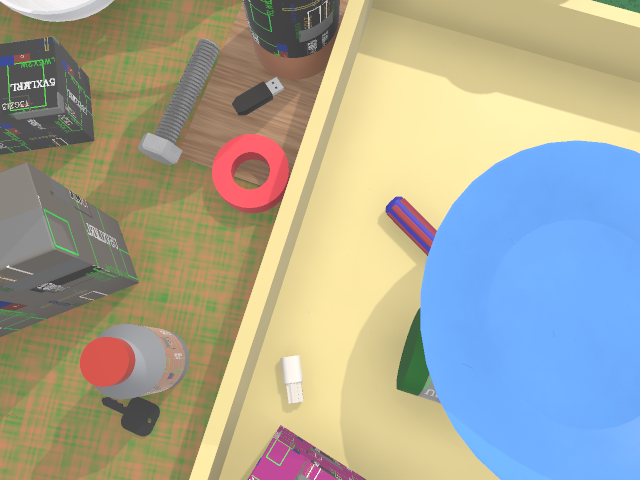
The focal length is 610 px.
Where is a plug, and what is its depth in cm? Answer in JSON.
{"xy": [257, 96], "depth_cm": 52.4}
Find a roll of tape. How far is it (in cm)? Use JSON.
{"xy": [241, 154], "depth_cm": 50.6}
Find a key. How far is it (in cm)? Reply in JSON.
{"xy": [135, 414], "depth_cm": 48.4}
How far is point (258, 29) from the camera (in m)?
0.473
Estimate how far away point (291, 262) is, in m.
0.505
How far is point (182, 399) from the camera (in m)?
0.490
